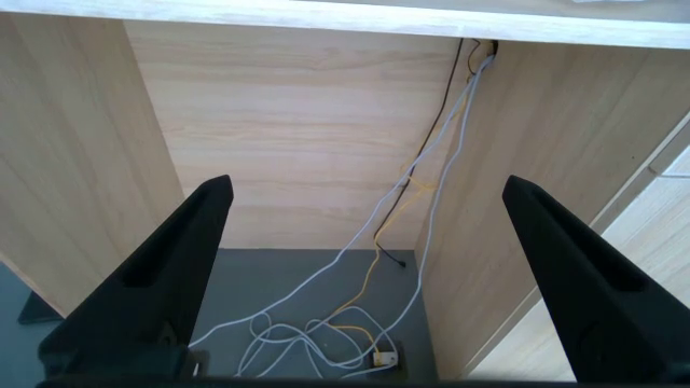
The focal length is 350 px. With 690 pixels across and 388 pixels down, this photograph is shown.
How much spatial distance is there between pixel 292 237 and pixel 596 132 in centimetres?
93.0

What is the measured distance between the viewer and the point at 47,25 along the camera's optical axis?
1.739ft

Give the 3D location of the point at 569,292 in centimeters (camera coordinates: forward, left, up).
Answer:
(9.4, -5.9, -2.2)

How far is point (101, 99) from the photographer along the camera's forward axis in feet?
2.144

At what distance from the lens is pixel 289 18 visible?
0.280m

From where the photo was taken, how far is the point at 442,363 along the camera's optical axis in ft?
3.343

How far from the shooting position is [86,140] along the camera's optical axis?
622 millimetres

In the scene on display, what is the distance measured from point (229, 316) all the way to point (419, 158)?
0.744m

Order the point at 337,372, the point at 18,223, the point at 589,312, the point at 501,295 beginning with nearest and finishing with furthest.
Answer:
the point at 589,312 < the point at 18,223 < the point at 501,295 < the point at 337,372

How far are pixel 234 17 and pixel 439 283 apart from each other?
915 mm

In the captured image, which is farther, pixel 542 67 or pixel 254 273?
pixel 254 273

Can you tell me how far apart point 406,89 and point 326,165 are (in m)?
0.301

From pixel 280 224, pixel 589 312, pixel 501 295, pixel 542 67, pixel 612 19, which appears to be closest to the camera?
pixel 589 312

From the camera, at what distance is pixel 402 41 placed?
749 millimetres

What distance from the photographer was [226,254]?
4.043 feet

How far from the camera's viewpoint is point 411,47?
0.757 metres

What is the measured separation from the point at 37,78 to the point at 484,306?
2.930ft

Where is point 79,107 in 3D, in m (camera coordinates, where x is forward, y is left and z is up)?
(0.600, 0.448, 0.174)

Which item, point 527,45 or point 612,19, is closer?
point 612,19

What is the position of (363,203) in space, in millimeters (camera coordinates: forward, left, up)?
(1104, -62, 16)

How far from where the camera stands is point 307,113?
34.17 inches

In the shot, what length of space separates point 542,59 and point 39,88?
2.568ft

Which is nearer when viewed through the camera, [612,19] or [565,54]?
[612,19]
